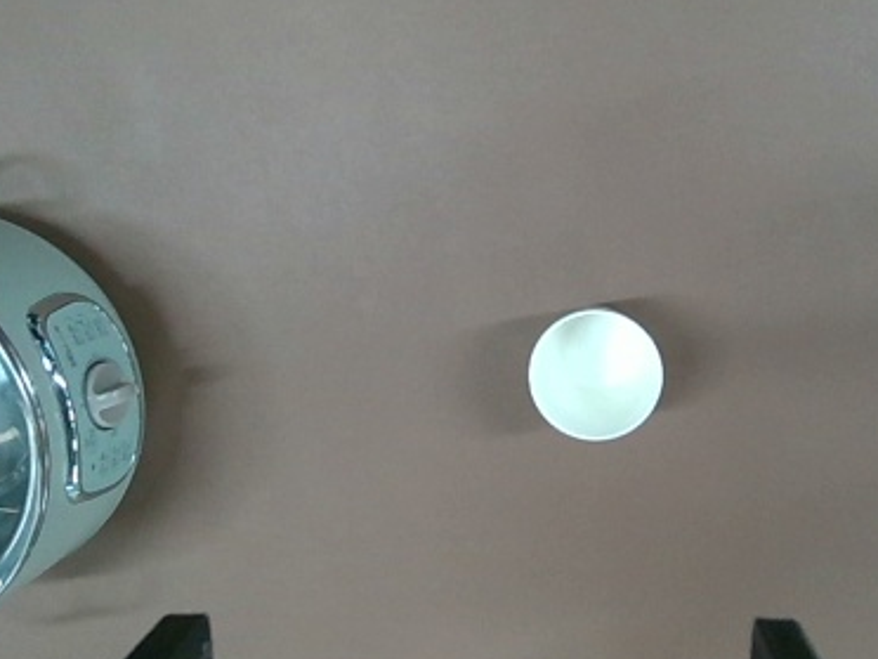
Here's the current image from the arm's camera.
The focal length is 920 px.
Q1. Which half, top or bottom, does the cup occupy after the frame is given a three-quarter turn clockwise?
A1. top

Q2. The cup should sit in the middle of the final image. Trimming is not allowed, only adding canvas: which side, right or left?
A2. right

